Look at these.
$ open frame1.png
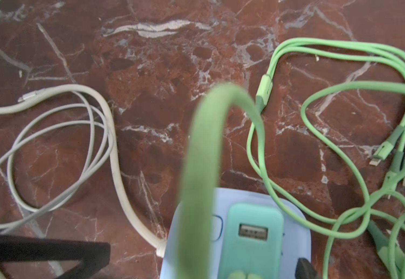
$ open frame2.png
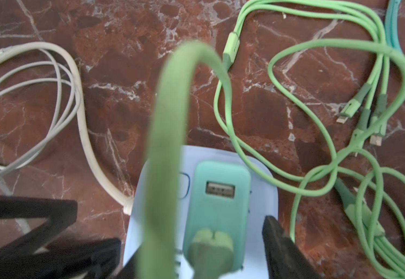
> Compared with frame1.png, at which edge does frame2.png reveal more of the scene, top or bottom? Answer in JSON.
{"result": "bottom"}
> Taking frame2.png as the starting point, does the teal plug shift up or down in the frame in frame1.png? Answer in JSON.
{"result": "down"}
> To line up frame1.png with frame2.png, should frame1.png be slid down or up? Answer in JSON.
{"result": "up"}
